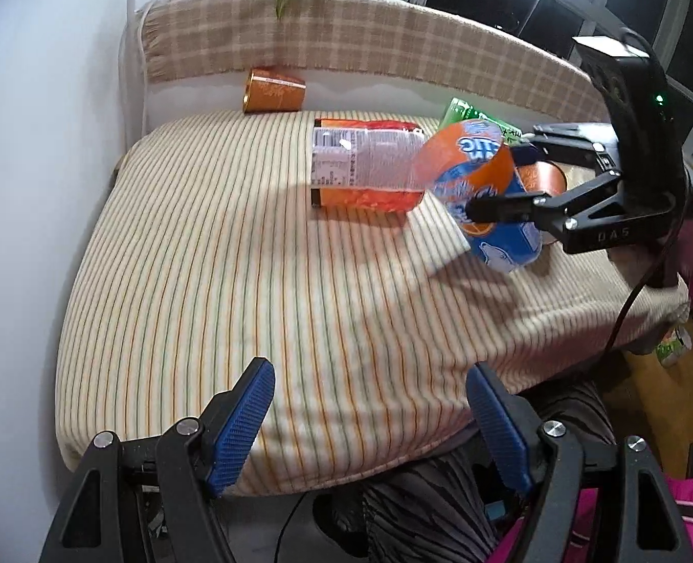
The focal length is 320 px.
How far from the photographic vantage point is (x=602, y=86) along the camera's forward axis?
12.2cm

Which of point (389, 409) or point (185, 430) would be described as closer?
point (185, 430)

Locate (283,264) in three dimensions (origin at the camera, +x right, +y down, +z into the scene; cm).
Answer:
(-4.8, -1.3, 23.7)

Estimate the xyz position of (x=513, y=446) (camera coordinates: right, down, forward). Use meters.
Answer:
(0.045, 0.045, 0.069)

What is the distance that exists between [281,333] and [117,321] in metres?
0.128

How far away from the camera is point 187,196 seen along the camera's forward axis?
27.5cm

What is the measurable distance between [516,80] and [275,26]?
1.391ft

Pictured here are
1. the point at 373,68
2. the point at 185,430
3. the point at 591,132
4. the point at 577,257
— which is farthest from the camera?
the point at 373,68

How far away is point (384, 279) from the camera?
240 millimetres

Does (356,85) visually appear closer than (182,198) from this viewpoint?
No

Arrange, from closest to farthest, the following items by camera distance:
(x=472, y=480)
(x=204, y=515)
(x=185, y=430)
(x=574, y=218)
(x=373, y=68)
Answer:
(x=204, y=515), (x=185, y=430), (x=574, y=218), (x=472, y=480), (x=373, y=68)

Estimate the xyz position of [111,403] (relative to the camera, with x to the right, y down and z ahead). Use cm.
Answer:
(-15.4, 7.8, 15.1)

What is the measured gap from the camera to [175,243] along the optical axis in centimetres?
23.6

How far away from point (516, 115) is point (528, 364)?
1.688 feet

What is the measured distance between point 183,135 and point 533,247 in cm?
43.0

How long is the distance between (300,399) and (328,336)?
0.046 metres

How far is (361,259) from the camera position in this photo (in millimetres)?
250

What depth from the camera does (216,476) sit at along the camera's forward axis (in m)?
0.063

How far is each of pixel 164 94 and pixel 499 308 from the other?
0.538 metres

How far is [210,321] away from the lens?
0.199m

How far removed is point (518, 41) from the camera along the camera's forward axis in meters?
0.369

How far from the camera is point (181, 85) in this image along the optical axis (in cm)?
36.8
